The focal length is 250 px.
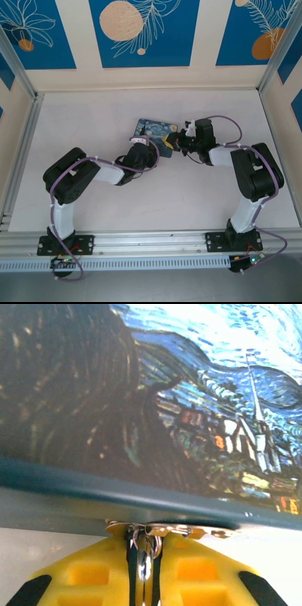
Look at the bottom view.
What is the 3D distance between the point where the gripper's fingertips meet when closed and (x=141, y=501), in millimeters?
50

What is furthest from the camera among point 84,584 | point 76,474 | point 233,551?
point 233,551

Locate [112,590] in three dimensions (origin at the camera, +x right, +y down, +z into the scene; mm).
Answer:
(-9, 31, 56)

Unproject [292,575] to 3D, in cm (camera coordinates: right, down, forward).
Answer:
(9.2, 7.8, 16.4)

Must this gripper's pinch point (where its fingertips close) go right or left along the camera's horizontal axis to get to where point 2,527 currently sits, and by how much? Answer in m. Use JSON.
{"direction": "left", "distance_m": 0.054}

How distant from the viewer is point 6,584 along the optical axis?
8.5 cm

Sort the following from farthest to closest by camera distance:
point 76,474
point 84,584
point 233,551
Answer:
point 233,551
point 84,584
point 76,474

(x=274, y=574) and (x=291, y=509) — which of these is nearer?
(x=291, y=509)

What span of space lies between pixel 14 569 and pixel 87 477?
6.9 centimetres

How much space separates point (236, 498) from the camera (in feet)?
0.204

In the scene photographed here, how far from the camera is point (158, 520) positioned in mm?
63

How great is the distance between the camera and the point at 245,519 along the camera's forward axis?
0.208 ft

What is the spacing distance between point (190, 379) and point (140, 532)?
4.7 cm

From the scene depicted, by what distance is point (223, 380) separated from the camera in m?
0.071

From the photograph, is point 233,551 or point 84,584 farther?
point 233,551

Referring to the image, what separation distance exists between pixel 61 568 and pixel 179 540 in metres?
0.038

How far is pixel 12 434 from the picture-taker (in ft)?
0.135

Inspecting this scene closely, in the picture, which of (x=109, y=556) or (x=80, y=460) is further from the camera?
(x=109, y=556)

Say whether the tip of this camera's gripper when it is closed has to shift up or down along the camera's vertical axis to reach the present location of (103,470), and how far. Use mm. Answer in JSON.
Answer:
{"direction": "up", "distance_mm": 32}

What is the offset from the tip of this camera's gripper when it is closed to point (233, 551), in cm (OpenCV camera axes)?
(5.0, 2.2, 5.2)

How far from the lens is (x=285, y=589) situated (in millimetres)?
156

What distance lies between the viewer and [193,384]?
6.8 centimetres

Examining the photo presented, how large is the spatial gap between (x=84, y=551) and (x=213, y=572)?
0.125ft

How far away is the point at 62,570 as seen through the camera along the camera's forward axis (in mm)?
64

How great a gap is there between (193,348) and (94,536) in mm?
84

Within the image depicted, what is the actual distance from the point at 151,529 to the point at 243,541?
10.4 centimetres

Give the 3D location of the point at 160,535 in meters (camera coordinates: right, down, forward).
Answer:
(0.003, 0.025, 0.077)
